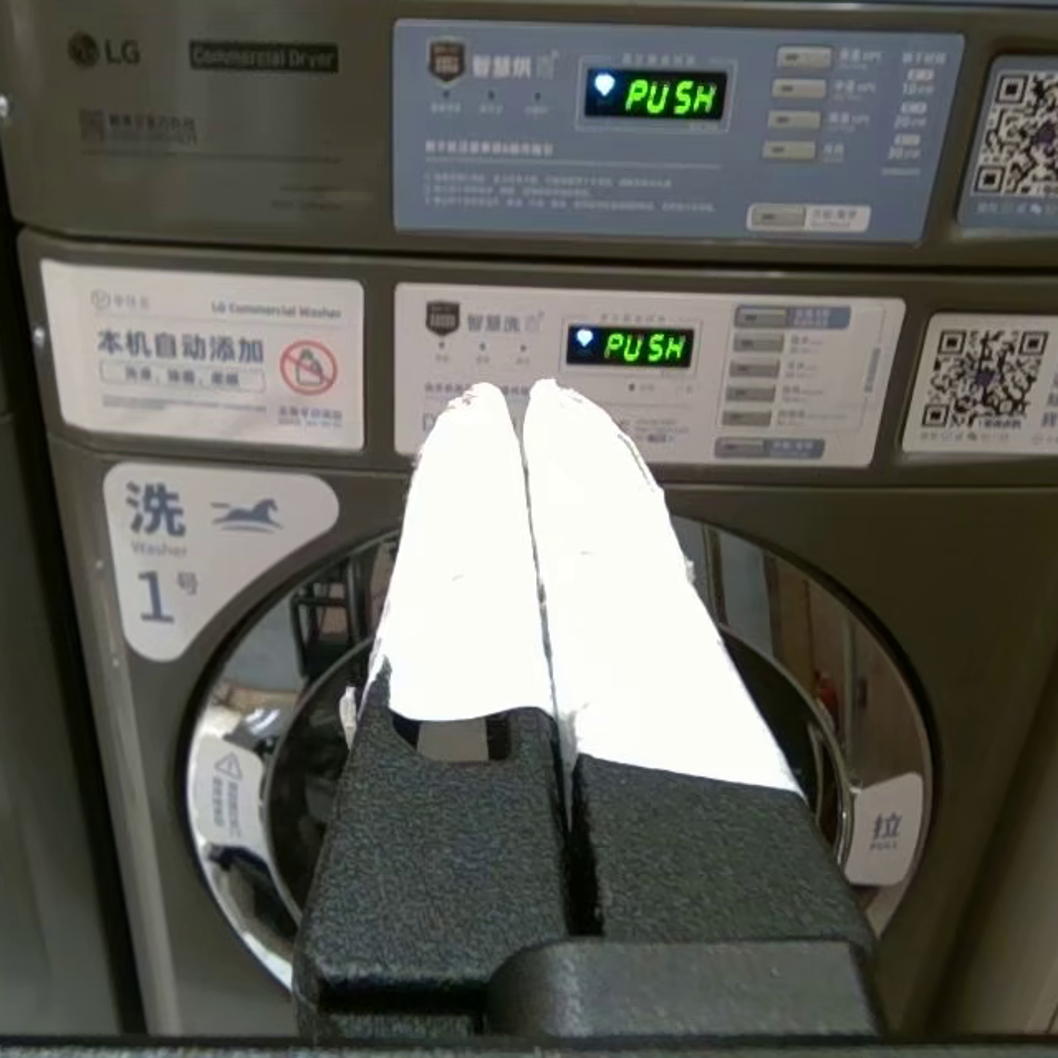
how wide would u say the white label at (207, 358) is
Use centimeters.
About 10.1 centimeters.
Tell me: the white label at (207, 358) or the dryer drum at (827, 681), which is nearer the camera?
Going with the white label.
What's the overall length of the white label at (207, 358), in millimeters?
That's around 184 millimeters.
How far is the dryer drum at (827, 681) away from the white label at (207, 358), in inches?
Just about 17.8 inches.
